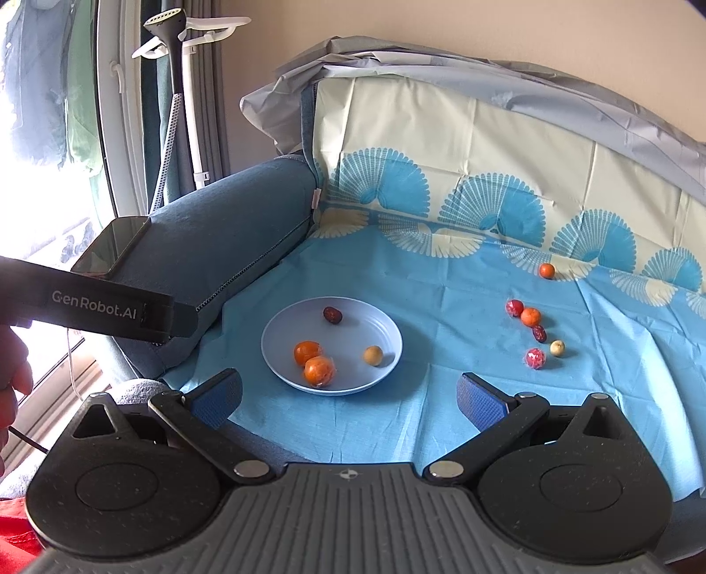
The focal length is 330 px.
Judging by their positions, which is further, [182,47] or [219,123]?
[219,123]

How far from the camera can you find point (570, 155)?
602mm

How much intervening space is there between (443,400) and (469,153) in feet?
1.866

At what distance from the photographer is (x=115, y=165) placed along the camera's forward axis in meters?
0.890

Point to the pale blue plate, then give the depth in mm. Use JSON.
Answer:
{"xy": [283, 340], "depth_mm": 461}

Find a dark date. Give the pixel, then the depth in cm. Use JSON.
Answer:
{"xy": [332, 315], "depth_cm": 50.5}

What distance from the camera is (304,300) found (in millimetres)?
519

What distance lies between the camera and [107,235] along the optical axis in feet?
1.265

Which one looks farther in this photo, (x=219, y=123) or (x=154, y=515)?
(x=219, y=123)

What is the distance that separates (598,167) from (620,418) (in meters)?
0.807

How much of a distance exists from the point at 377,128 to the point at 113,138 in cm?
91.7

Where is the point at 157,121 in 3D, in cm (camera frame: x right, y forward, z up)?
(-60.4, 79.7, 54.2)

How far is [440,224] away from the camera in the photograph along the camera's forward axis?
767 mm

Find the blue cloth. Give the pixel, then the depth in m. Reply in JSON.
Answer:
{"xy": [397, 424], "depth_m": 0.367}

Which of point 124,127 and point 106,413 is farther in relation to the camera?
point 124,127

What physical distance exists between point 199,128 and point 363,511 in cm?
104.2

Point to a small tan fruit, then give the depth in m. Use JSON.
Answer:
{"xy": [372, 355], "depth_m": 0.433}

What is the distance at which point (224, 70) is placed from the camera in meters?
0.915

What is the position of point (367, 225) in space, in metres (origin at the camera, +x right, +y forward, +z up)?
(0.040, 0.819, 0.175)

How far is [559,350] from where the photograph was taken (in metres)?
0.440

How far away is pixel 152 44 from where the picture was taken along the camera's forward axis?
58.8 centimetres
